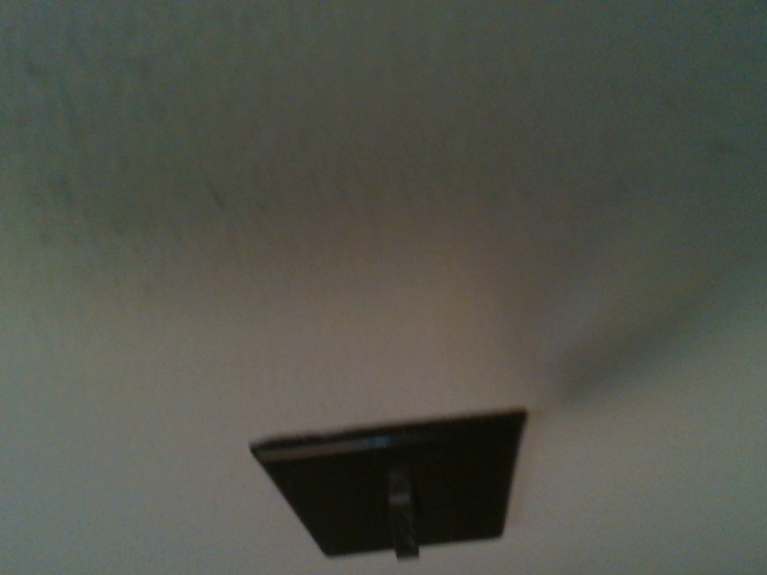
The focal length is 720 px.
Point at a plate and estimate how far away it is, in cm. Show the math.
Position in the image: (461, 473)
Endpoints: (290, 504), (512, 477)
Apparent span = √((512 - 290)² + (504 - 477)²) = 224 px
Actual span ≈ 6.5 cm
Distance from the camera = focal length · actual span / apparent span = 720 · 6.5 / 224 = 20.9 cm
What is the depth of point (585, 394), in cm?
18.1
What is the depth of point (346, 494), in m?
0.209
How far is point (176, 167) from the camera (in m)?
0.114
